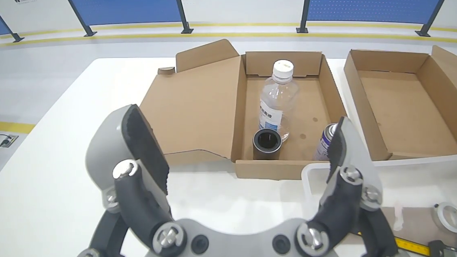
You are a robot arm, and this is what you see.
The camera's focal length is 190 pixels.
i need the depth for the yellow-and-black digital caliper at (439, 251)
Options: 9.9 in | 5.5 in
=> 9.9 in
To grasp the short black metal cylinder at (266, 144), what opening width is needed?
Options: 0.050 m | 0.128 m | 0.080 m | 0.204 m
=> 0.050 m
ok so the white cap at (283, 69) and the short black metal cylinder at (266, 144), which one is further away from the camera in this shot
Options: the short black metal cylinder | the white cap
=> the short black metal cylinder
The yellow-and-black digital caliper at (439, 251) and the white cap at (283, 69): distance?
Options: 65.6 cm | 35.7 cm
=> 35.7 cm
